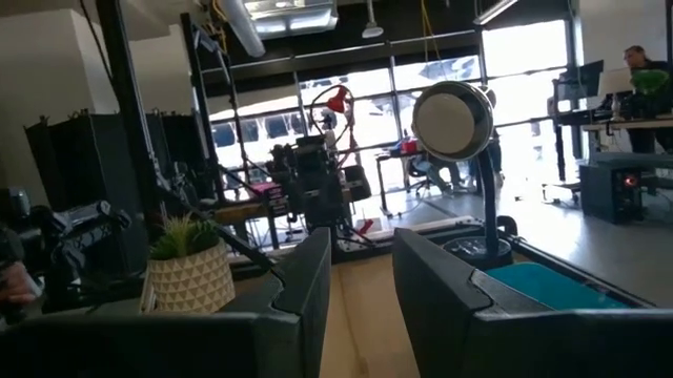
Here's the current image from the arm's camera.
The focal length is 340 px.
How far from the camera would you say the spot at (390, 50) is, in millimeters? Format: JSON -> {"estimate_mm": 4792}
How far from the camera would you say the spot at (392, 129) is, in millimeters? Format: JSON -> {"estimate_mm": 4868}
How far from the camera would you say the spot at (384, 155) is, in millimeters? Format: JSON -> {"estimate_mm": 4863}
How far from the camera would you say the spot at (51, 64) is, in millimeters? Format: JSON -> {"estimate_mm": 3501}
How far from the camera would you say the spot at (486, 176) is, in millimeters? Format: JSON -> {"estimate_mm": 619}
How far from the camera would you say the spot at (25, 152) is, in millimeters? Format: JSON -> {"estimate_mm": 3520}
